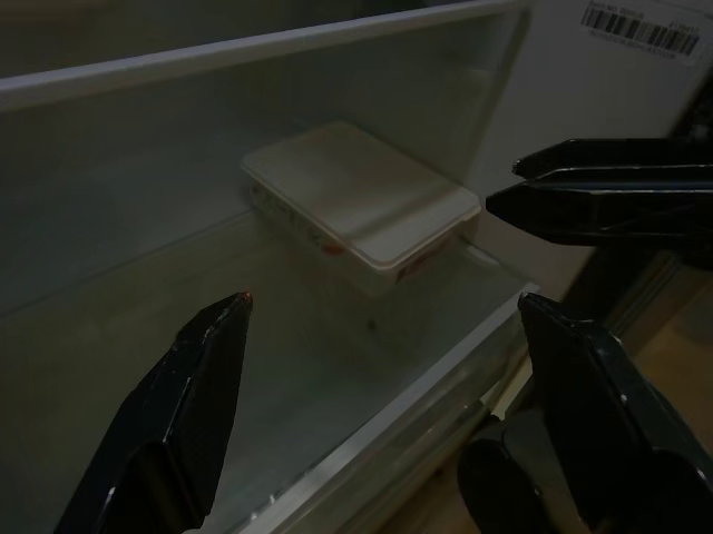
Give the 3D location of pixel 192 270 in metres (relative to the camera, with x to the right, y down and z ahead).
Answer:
(-0.162, 0.003, 0.440)

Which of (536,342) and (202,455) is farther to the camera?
(536,342)

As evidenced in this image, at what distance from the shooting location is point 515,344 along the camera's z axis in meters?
0.453

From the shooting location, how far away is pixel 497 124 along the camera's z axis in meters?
0.376

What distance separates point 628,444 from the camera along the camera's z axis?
66 mm

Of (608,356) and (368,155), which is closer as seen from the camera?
(608,356)

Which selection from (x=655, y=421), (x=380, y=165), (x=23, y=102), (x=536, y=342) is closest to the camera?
(x=655, y=421)

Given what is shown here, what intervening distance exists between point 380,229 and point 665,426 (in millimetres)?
320

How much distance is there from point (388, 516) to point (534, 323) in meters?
0.488

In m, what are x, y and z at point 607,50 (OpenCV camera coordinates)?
(0.167, -0.145, 0.294)

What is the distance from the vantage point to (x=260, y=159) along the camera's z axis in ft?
1.404

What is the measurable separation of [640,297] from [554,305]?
31.3cm

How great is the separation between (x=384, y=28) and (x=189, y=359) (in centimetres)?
20.7

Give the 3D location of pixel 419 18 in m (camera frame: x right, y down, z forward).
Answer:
(0.034, -0.134, 0.237)

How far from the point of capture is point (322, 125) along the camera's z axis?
0.520 m

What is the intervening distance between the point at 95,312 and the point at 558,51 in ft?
1.415

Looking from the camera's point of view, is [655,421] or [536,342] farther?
[536,342]

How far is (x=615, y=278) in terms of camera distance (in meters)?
0.361

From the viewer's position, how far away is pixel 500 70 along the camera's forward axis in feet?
1.155

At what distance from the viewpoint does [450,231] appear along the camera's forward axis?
402 millimetres

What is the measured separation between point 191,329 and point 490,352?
0.350 meters

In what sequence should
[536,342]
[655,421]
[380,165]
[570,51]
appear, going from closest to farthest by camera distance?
[655,421] < [536,342] < [570,51] < [380,165]

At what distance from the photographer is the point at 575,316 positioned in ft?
0.291
